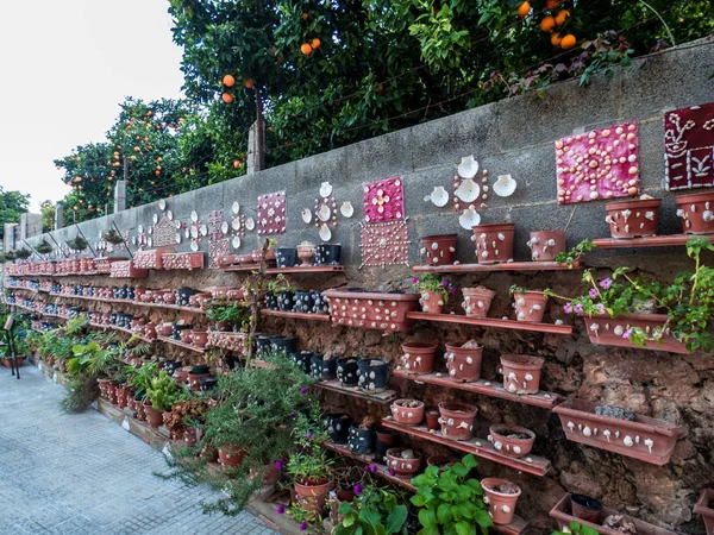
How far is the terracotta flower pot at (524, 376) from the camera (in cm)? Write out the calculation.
Edge pixels: (500, 362), (543, 362)
Physical span ≈ 21.5 cm
Apparent span = 543 − 500 = 43 px
Focal length ≈ 410 px
Distance = focal length × physical span / apparent span = 410 × 21.5 / 43 = 205.0 cm
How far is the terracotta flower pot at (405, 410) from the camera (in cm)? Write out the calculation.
Edge pixels: (390, 409), (424, 409)
Physical span ≈ 20.5 cm
Apparent span = 424 − 390 = 34 px
Distance = focal length × physical span / apparent span = 410 × 20.5 / 34 = 247.2 cm
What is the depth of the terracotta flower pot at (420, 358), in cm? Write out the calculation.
Edge pixels: (401, 358), (434, 358)
Physical span ≈ 20.0 cm
Apparent span = 434 − 401 = 33 px
Distance = focal length × physical span / apparent span = 410 × 20.0 / 33 = 248.5 cm
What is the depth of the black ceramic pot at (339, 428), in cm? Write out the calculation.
Edge pixels: (337, 413), (337, 443)
Physical span ≈ 21.7 cm
Apparent span = 443 − 413 = 30 px
Distance = focal length × physical span / apparent span = 410 × 21.7 / 30 = 296.6 cm
